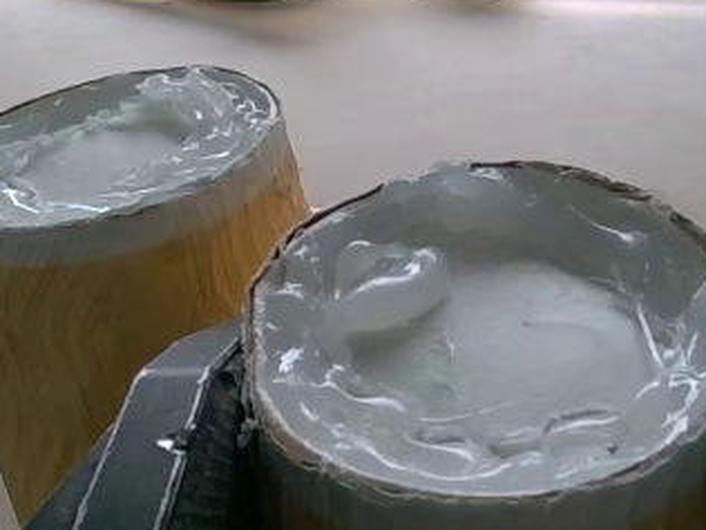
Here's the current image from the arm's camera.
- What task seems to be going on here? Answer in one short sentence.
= The gripper seems to be picking up or moving one of two containers.
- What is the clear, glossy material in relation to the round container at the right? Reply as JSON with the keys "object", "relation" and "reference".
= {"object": "clear glossy material", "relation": "in", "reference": "round container at the right"}
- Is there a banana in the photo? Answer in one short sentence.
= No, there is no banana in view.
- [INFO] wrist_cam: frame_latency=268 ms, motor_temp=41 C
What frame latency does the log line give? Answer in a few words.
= 268 ms
- Which one is farther, camera-wise: the point at [342, 34] or the spot at [506, 441]?
= point at [342, 34]
- How far do you reckon the spot at [506, 441] is from the point at [342, 34], in millimeters?
= 383
